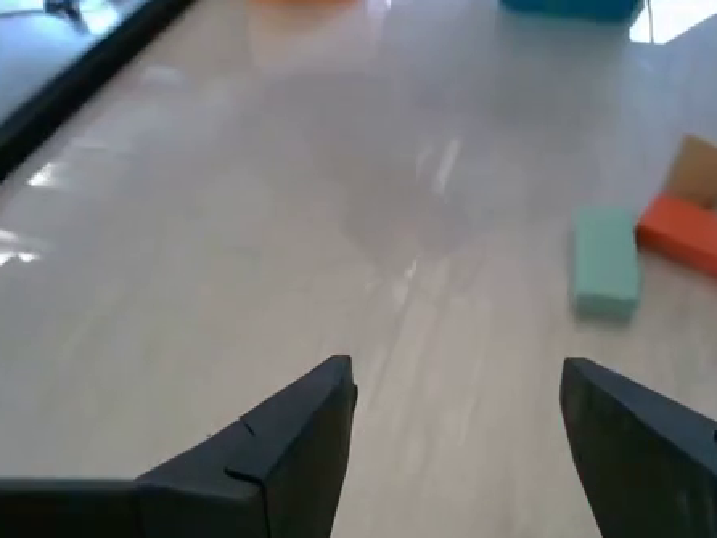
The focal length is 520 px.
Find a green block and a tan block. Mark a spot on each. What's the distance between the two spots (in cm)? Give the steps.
Green block: pixel (606, 270), depth ≈ 25.3 cm
Tan block: pixel (703, 182), depth ≈ 27.5 cm
Difference in the image plane ≈ 7.7 cm
Depth difference = 27.5 - 25.3 = 2.2 cm
Distance = sqrt(difference in the image plane^2 + depth difference^2) = sqrt(7.7^2 + 2.2^2) = 8.0 cm
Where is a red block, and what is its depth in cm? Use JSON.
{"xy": [703, 240], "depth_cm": 26.0}
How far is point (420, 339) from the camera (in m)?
0.256
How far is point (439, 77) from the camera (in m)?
0.384
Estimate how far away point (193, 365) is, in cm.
25.7
